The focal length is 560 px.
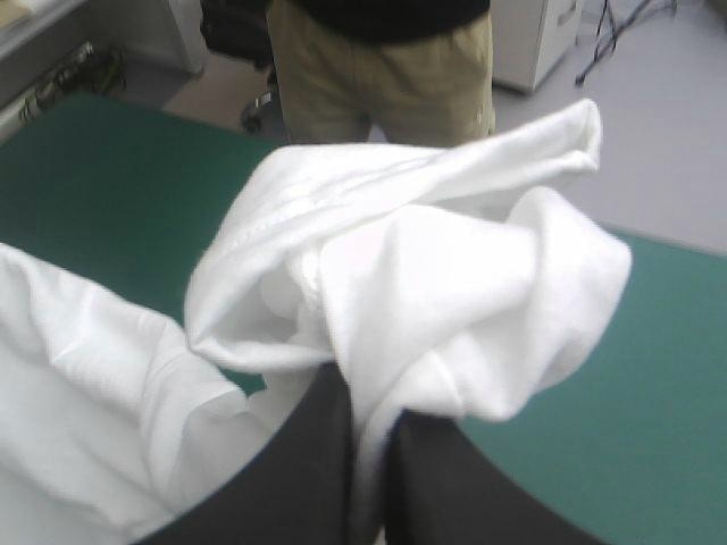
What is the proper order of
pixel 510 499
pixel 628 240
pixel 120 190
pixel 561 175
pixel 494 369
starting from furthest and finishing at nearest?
1. pixel 120 190
2. pixel 628 240
3. pixel 561 175
4. pixel 494 369
5. pixel 510 499

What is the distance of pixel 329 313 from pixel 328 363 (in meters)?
0.014

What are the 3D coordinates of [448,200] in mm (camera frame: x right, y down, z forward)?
(18, -10, 120)

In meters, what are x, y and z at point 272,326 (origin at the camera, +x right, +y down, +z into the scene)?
(-0.020, 0.018, 0.124)

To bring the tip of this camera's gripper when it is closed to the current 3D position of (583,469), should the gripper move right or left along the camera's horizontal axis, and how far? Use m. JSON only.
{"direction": "right", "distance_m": 0.187}

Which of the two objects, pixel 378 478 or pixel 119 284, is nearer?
pixel 378 478

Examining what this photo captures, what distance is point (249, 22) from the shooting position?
1713mm

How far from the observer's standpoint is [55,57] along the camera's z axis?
2.504m

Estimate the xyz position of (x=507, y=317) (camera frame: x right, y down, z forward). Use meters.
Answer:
(0.025, 0.012, 0.098)

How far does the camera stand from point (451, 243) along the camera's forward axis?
10.2cm

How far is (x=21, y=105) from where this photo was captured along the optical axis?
2.346 m

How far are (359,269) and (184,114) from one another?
241.3cm

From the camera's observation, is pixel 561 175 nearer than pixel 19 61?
Yes

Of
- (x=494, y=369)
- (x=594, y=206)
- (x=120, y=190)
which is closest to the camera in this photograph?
(x=494, y=369)

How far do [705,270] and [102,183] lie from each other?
2.453 ft

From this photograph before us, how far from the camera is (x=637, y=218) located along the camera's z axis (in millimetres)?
1541

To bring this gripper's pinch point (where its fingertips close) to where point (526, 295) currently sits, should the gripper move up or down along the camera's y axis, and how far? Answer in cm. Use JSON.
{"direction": "up", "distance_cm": 2.4}

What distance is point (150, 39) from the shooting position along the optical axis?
8.037ft

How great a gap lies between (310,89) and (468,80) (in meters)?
0.273

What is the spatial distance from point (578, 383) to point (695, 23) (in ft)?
6.945

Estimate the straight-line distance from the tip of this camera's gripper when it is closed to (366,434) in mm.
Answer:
25

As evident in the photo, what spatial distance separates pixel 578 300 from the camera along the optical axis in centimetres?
9.8

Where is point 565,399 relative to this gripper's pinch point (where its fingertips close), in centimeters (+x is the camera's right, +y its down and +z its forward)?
(18.6, 10.9, 40.1)

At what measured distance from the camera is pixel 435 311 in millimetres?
95

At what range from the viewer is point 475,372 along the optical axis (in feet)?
0.309

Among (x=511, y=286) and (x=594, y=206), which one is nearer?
(x=511, y=286)

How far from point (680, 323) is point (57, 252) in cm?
71.2
